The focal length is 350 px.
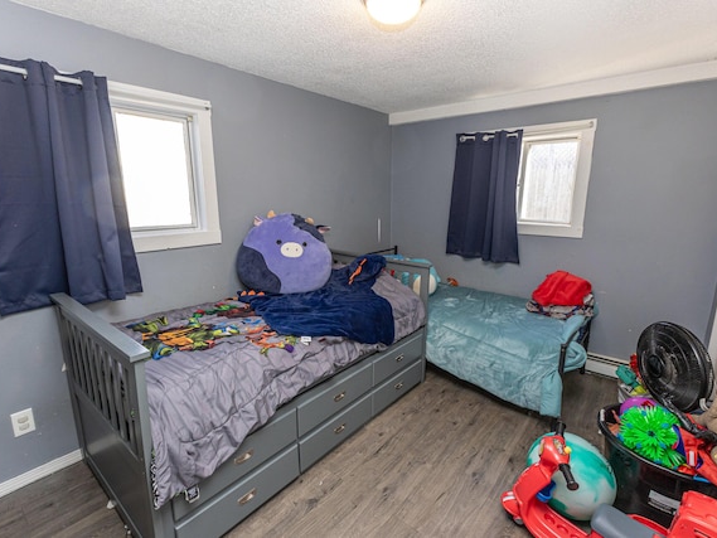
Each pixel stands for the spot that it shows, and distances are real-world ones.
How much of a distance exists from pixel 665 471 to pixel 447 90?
260 cm

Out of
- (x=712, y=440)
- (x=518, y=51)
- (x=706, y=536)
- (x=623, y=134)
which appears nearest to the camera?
(x=706, y=536)

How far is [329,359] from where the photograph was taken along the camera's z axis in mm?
1762

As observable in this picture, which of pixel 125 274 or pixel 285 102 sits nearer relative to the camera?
pixel 125 274

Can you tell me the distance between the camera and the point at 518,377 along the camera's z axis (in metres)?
2.13

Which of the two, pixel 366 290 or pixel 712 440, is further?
pixel 366 290

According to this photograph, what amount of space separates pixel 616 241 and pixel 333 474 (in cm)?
251

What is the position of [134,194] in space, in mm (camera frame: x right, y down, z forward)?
(-1277, -424, 2036)

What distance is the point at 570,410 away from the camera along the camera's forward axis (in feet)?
7.45

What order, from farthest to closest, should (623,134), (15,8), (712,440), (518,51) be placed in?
1. (623,134)
2. (518,51)
3. (15,8)
4. (712,440)

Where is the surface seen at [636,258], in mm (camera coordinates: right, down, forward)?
(2016, -73, 2516)

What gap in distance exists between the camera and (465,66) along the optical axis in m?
2.19

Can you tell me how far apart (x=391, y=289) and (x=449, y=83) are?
1.55 m

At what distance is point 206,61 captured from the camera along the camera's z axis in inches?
83.6

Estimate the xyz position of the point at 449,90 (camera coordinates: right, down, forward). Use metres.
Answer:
(0.70, -1.38, 2.71)

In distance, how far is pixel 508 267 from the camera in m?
3.10

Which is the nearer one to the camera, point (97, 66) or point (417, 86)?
point (97, 66)

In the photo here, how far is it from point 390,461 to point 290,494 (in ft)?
1.72

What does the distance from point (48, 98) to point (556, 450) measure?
8.31 ft

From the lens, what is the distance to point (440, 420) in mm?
2198

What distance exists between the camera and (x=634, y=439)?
1.36 metres

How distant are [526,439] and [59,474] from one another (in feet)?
8.09

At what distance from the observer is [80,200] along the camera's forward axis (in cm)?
168
